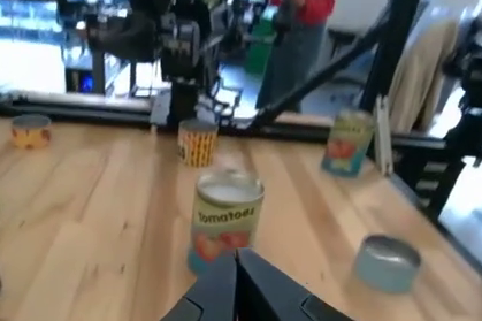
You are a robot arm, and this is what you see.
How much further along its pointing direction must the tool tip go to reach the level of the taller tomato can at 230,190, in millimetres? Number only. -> 243
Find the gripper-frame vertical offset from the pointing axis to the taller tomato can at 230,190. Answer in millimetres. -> down 58
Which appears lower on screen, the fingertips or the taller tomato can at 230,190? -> the fingertips
